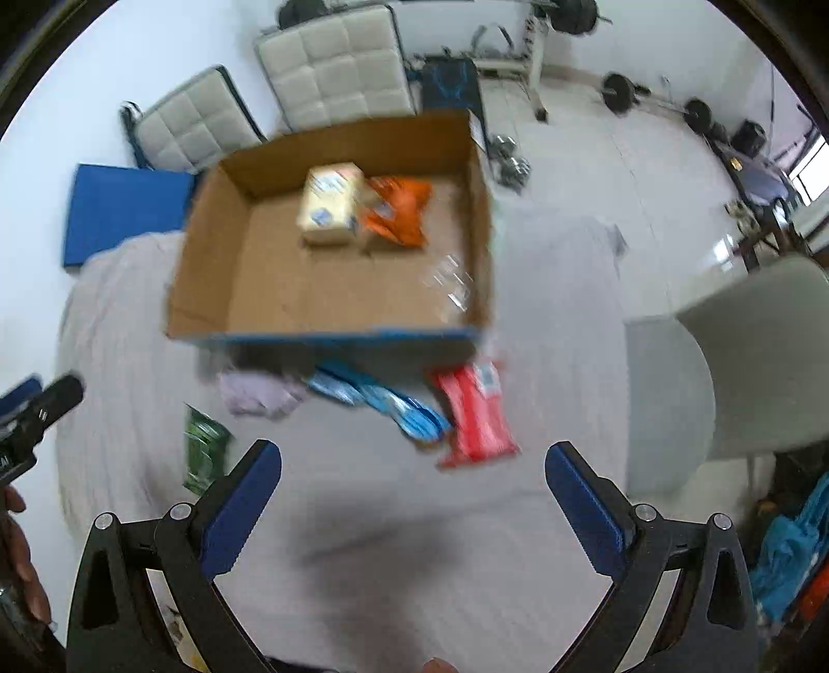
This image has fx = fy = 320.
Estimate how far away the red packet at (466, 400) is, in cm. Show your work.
Physical span ≈ 9.4 cm
Edges: (458, 367), (481, 462)
Span in pixels = √((481 − 458)² + (462 − 367)²) = 98 px
Depth = focal length × physical span ÷ span in pixels = 320 × 9.4 ÷ 98 = 30.7 cm
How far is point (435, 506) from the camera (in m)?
0.29
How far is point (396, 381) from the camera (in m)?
0.32
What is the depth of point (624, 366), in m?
0.30
